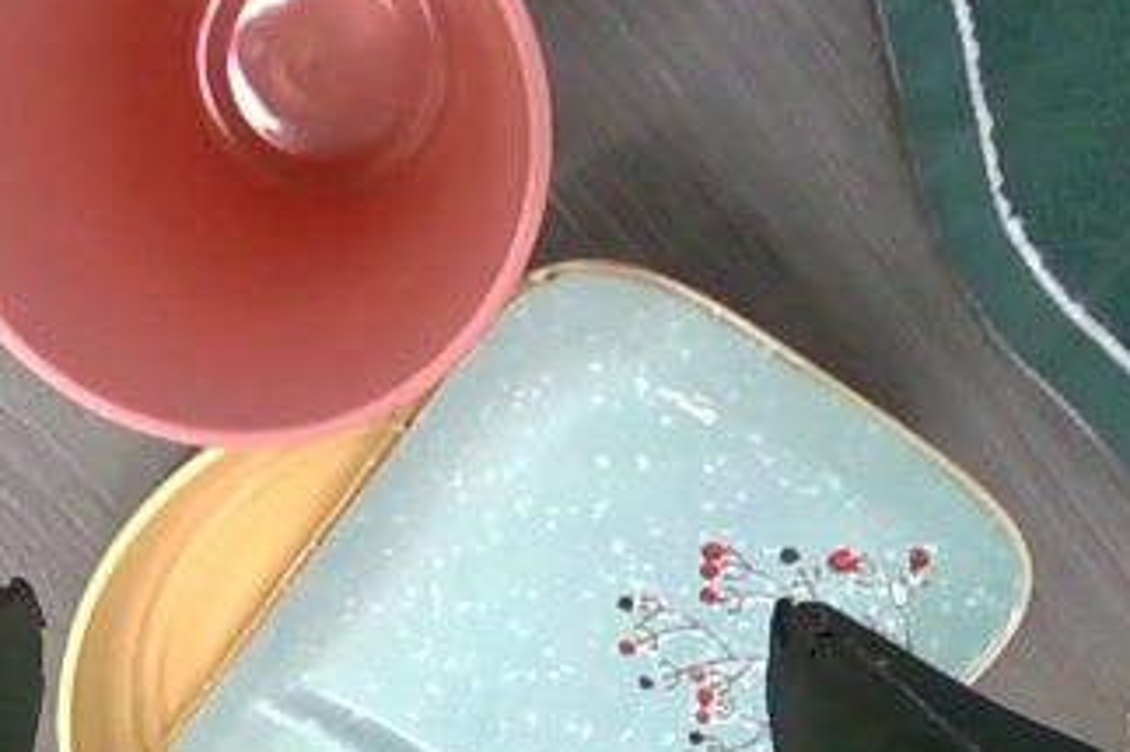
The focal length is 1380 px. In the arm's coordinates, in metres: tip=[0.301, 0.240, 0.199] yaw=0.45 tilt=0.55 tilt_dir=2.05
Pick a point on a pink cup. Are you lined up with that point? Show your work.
Pink cup: pixel (229, 113)
Going straight down, the gripper lands at: (425, 290)
Gap right in the image ≈ -0.044 m
Gap up in the image ≈ 0.040 m
Image right, in the arm's axes = (cos(yaw), sin(yaw)) = (cos(0.45), sin(0.45)) = (0.900, 0.435)
Image up, in the arm's axes = (-sin(yaw), cos(yaw)) = (-0.435, 0.900)
Move = gap right * image right + gap up * image up = -0.044 * (0.900, 0.435) + 0.040 * (-0.435, 0.900) = (-0.057, 0.017) m
Goal = tip + move = (0.301, 0.240) + (-0.057, 0.017) = (0.244, 0.257) m
Distance to move = sqrt((-0.057)^2 + 0.017^2) = 0.059 m
Lined up (within 0.02 m)? 0.059 >= 0.02, so no
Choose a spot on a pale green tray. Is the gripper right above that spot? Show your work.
Pale green tray: pixel (561, 676)
Going straight down, the gripper lands at: (425, 290)
Gap right in the image ≈ 0.034 m
Gap up in the image ≈ -0.086 m
Image right, in the arm's axes = (cos(yaw), sin(yaw)) = (cos(0.45), sin(0.45)) = (0.900, 0.435)
Image up, in the arm's axes = (-sin(yaw), cos(yaw)) = (-0.435, 0.900)
Move = gap right * image right + gap up * image up = 0.034 * (0.900, 0.435) + (-0.086) * (-0.435, 0.900) = (0.068, -0.063) m
Goal = tip + move = (0.301, 0.240) + (0.068, -0.063) = (0.369, 0.177) m
Distance to move = sqrt(0.068^2 + (-0.063)^2) = 0.093 m
Lined up (within 0.02 m)? 0.093 >= 0.02, so no
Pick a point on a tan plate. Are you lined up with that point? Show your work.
Tan plate: pixel (134, 690)
Going straight down, the gripper lands at: (425, 290)
Gap right in the image ≈ -0.072 m
Gap up in the image ≈ -0.101 m
Image right, in the arm's axes = (cos(yaw), sin(yaw)) = (cos(0.45), sin(0.45)) = (0.900, 0.435)
Image up, in the arm's axes = (-sin(yaw), cos(yaw)) = (-0.435, 0.900)
Move = gap right * image right + gap up * image up = -0.072 * (0.900, 0.435) + (-0.101) * (-0.435, 0.900) = (-0.021, -0.122) m
Goal = tip + move = (0.301, 0.240) + (-0.021, -0.122) = (0.280, 0.118) m
Distance to move = sqrt((-0.021)^2 + (-0.122)^2) = 0.124 m
Lined up (within 0.02 m)? 0.124 >= 0.02, so no
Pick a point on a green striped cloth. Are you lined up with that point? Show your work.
Green striped cloth: pixel (1121, 82)
Going straight down, the gripper lands at: (425, 290)
Gap right in the image ≈ 0.132 m
Gap up in the image ≈ 0.052 m
Image right, in the arm's axes = (cos(yaw), sin(yaw)) = (cos(0.45), sin(0.45)) = (0.900, 0.435)
Image up, in the arm's axes = (-sin(yaw), cos(yaw)) = (-0.435, 0.900)
Move = gap right * image right + gap up * image up = 0.132 * (0.900, 0.435) + 0.052 * (-0.435, 0.900) = (0.096, 0.104) m
Goal = tip + move = (0.301, 0.240) + (0.096, 0.104) = (0.397, 0.344) m
Distance to move = sqrt(0.096^2 + 0.104^2) = 0.142 m
Lined up (within 0.02 m)? 0.142 >= 0.02, so no
